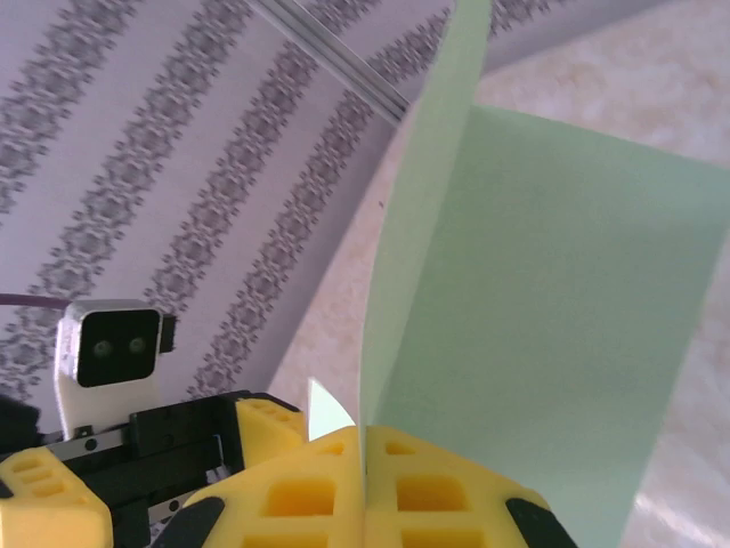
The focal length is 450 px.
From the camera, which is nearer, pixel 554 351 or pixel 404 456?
pixel 404 456

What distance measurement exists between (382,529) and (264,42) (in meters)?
0.78

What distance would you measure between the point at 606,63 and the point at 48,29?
0.68 meters

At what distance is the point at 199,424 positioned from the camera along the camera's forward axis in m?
0.26

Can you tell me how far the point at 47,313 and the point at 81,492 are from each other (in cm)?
55.5

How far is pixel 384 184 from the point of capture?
764 mm

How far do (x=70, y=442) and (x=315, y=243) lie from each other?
60.4cm

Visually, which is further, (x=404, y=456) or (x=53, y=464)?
(x=53, y=464)

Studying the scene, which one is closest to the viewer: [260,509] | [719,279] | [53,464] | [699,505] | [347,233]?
[260,509]

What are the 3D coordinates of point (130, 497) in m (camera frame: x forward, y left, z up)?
(0.223, 0.118, -0.110)

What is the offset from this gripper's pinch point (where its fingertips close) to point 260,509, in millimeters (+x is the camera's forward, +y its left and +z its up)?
(-31, 15, 3)

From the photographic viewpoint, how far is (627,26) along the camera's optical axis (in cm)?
48.8

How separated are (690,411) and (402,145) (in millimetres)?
616

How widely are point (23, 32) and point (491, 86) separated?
0.62 metres

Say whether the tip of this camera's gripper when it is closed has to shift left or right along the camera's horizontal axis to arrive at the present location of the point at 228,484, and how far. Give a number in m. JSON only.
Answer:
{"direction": "left", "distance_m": 0.021}

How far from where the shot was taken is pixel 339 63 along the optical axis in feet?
2.44

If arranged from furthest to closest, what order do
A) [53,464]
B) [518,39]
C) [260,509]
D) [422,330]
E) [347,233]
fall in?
[347,233] > [518,39] > [53,464] > [422,330] > [260,509]

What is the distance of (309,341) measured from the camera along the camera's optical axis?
705 mm

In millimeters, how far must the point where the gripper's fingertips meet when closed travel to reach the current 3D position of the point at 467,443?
66

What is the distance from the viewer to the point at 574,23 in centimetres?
52.5

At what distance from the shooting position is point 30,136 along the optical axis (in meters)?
0.57

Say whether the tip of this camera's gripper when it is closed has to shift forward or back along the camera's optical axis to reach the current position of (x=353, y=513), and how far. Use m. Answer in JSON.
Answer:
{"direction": "back", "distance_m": 0.034}

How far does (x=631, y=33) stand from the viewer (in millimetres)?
479

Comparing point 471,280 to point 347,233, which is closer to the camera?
point 471,280

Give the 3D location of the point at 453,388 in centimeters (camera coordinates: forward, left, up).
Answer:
(14.9, -2.9, -3.6)

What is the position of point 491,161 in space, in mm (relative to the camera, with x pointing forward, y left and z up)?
(156, -44, 41)

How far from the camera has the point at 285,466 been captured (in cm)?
7.3
